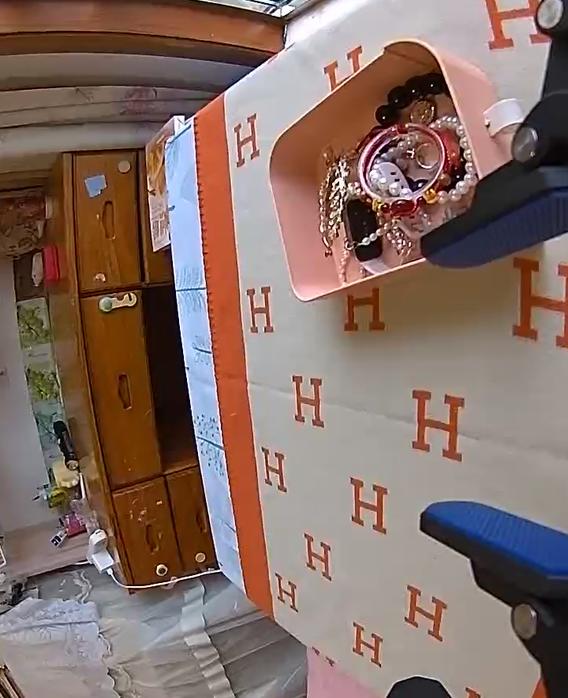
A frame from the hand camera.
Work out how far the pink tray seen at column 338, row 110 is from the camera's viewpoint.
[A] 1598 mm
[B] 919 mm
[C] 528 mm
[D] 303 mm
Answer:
[D]
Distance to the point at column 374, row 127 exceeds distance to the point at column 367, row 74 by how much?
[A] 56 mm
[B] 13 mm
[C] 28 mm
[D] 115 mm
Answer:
[A]
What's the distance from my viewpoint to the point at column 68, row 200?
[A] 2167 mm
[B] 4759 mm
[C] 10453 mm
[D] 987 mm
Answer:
[D]
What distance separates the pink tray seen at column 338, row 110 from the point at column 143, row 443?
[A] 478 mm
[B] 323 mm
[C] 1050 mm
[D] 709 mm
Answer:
[C]
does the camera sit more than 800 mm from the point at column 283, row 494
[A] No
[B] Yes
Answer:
[A]
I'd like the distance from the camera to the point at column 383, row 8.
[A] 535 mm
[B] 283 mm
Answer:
[B]
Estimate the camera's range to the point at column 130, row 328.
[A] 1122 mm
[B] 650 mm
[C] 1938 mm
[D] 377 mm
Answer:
[A]
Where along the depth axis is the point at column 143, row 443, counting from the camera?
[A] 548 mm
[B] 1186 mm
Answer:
[B]
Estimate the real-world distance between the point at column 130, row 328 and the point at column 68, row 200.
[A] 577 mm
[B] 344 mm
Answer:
[B]
